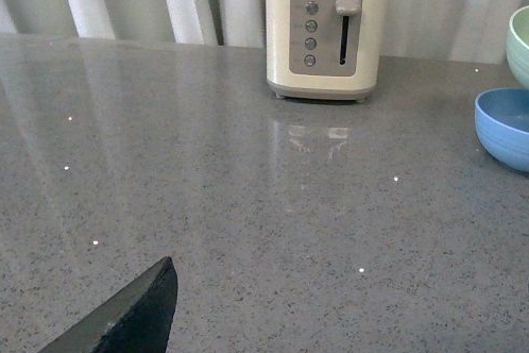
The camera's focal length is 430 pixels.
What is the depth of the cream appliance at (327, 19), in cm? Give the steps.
Physical span ≈ 14.3 cm
Endpoints: (267, 16), (382, 23)
Span in pixels = √((382 - 267)² + (23 - 16)²) = 115 px
Distance = focal length × physical span / span in pixels = 430 × 14.3 / 115 = 53.5 cm
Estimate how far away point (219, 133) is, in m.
0.499
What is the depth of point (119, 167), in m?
0.428
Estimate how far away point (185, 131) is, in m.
0.501
